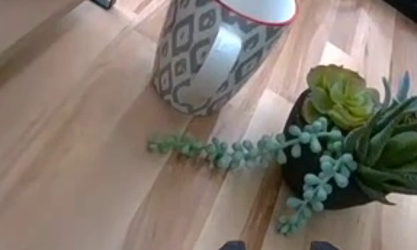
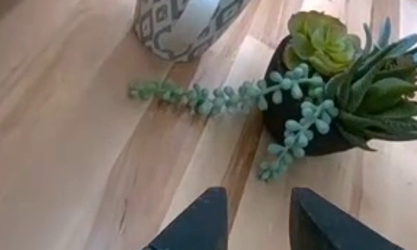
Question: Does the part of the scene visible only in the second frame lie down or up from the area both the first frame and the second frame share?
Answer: down

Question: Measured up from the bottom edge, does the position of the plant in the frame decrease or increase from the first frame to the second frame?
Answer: increase

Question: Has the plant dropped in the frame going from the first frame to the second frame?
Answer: no

